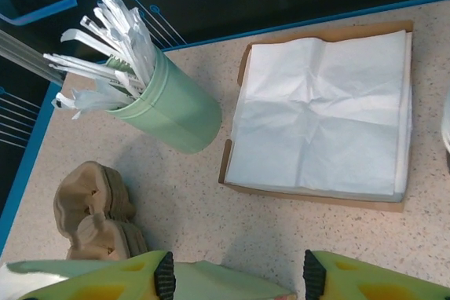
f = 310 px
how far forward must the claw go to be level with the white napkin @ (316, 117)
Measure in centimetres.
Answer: 28.0cm
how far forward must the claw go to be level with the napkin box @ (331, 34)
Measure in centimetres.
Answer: 34.7cm
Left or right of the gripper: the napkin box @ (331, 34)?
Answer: Right
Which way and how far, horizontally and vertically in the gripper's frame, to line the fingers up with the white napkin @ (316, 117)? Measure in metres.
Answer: 0.097m to the right, 0.054m down
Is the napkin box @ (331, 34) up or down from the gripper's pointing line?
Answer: Up
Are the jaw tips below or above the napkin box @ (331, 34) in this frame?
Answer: Below
